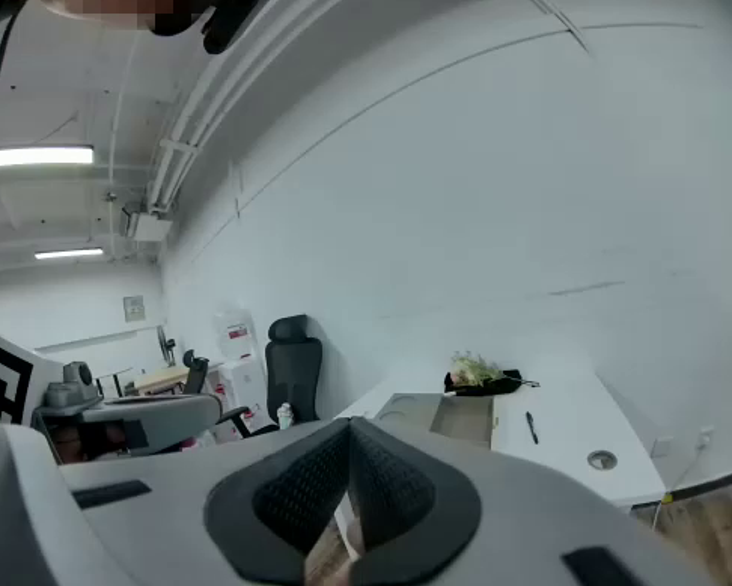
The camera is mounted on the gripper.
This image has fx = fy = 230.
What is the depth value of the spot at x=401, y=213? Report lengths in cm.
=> 105.3cm
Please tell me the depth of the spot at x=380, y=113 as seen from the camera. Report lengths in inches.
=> 41.9in
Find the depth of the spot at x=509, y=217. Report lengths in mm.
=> 795mm
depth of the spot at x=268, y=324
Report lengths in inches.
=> 69.2in
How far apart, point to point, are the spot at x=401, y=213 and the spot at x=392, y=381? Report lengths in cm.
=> 81.9cm
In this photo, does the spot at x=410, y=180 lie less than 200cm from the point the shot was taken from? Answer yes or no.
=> yes
